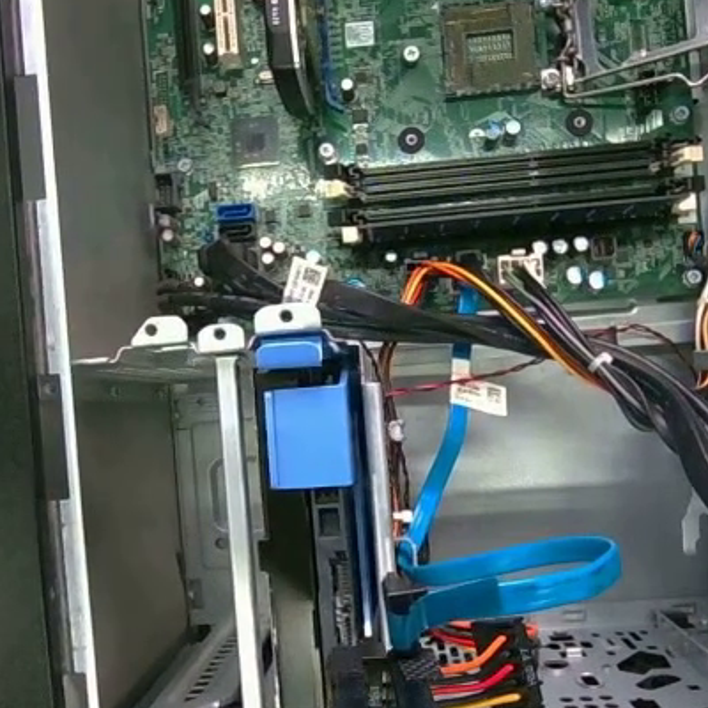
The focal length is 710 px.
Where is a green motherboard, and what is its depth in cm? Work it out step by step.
Location: (432, 64)
Endpoints: (153, 139), (687, 139)
Size in the image = 687 - 153 = 534 px
Real size ≈ 24.1 cm
Depth = focal length × real size / size in the image = 710 × 24.1 / 534 = 32.0 cm
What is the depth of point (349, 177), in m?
0.308
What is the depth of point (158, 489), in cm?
30.9
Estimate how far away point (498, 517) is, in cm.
33.8
